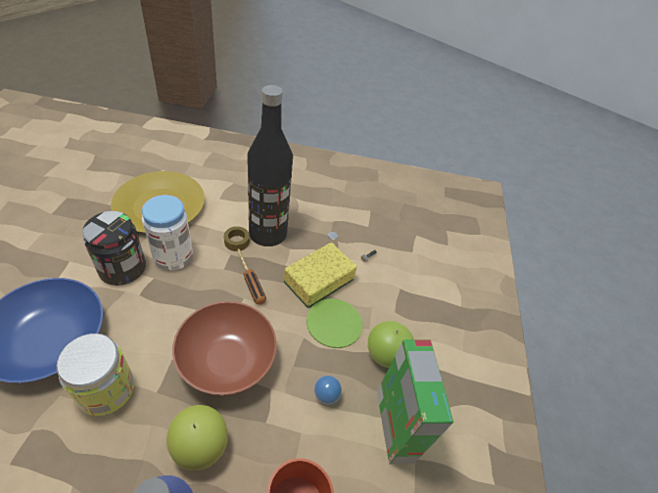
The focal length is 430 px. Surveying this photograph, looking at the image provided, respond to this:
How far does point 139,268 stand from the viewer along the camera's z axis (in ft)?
2.34

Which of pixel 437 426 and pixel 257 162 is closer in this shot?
pixel 437 426

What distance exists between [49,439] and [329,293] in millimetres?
465

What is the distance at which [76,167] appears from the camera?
0.90 meters

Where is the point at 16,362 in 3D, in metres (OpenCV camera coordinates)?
(-0.463, 0.172, 0.592)

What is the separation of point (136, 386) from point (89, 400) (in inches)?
3.26

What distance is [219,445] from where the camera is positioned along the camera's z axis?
519 mm

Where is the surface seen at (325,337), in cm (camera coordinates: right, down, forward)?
(-0.7, 14.8, 69.6)

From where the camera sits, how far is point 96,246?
634 mm

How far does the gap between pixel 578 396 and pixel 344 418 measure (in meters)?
1.21

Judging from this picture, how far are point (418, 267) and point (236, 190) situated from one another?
16.15 inches

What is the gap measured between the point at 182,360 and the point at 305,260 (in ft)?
0.87

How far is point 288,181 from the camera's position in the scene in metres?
0.72

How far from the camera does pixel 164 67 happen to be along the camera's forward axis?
2.23 metres

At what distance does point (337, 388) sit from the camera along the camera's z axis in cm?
60.8

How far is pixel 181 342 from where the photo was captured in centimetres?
62.4

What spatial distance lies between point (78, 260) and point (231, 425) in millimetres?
414

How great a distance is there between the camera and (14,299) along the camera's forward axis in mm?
634

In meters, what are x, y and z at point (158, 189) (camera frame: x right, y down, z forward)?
(-0.363, -0.122, 0.878)
